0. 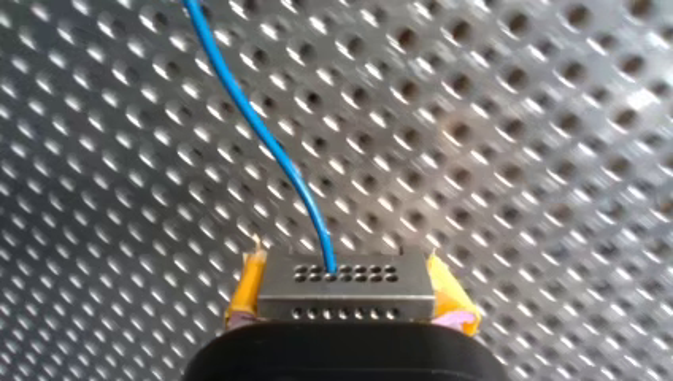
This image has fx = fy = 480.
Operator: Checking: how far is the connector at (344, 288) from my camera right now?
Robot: 11.1 cm
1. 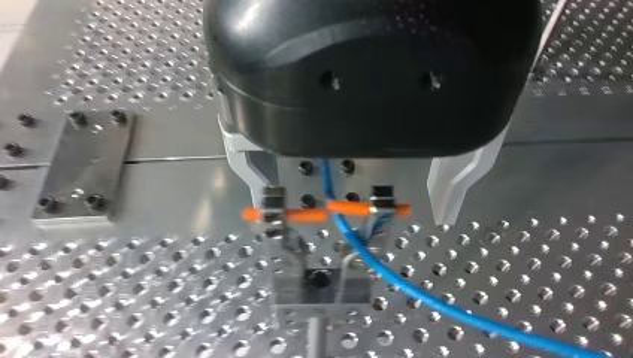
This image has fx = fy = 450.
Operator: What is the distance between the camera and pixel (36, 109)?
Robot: 35.9 cm
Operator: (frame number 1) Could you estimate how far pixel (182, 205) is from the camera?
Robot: 30.8 cm
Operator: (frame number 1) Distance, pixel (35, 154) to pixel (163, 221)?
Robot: 11.9 cm
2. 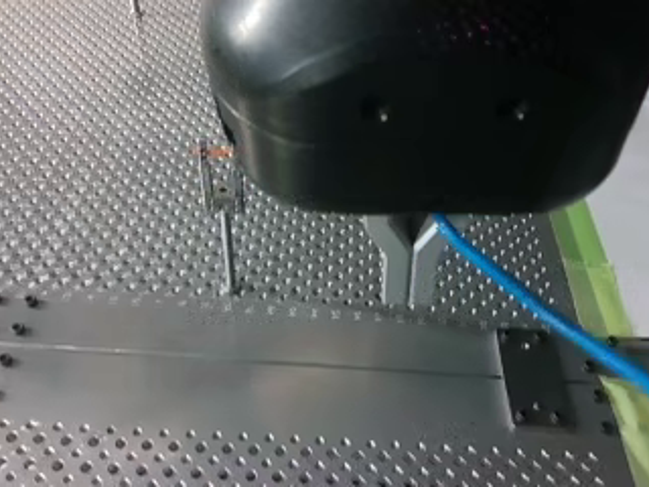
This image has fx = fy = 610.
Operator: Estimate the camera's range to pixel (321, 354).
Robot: 53.8 cm
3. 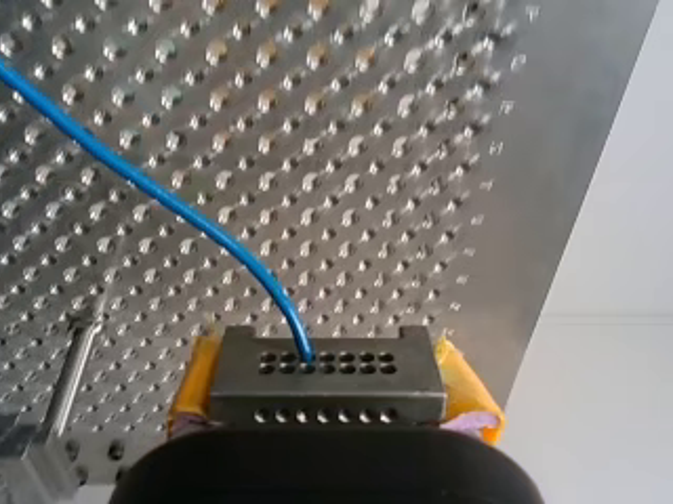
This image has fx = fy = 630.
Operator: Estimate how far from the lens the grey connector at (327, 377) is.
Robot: 11.1 cm
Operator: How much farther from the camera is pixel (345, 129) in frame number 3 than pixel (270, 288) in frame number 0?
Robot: 16.8 cm
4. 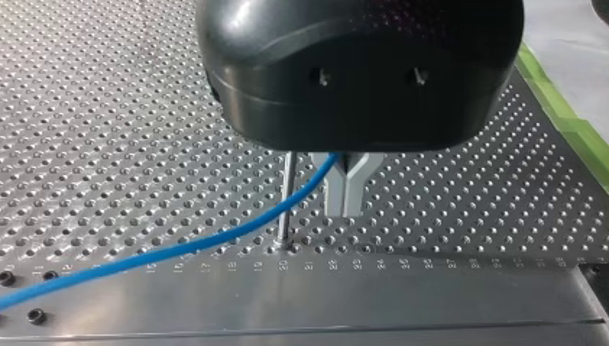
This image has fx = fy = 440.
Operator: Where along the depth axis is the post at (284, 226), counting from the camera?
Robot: 34.7 cm
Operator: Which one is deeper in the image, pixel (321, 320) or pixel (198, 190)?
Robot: pixel (198, 190)
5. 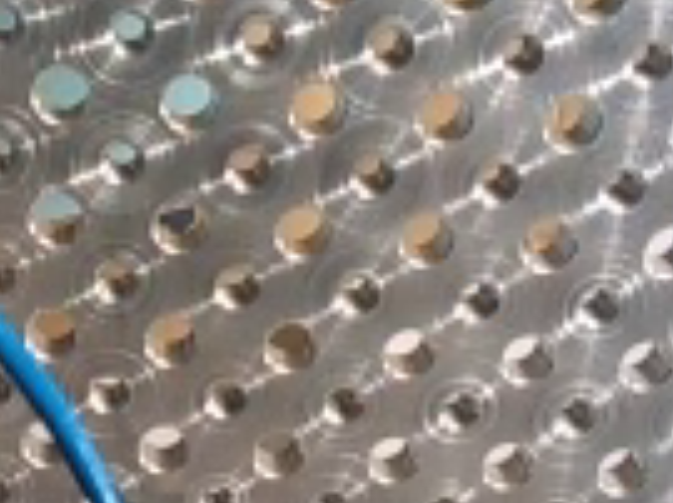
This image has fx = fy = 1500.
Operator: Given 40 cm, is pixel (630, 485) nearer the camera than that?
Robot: yes
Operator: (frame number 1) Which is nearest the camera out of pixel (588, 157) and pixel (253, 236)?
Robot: pixel (253, 236)
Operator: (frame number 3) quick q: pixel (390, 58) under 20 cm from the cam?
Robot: no
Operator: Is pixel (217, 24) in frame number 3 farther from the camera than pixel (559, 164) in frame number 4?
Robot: no
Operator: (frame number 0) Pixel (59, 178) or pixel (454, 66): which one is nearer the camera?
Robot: pixel (454, 66)
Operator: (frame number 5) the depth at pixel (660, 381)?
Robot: 26.5 cm
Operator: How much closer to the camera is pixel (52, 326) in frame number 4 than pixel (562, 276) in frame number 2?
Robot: 32.2 cm
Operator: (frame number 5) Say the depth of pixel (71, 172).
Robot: 23.8 cm
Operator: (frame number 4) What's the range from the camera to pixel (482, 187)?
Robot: 43.4 cm
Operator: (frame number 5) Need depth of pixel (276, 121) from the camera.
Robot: 24.1 cm
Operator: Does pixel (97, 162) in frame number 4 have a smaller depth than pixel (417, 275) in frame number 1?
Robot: no
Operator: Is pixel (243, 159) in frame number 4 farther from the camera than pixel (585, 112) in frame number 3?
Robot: yes
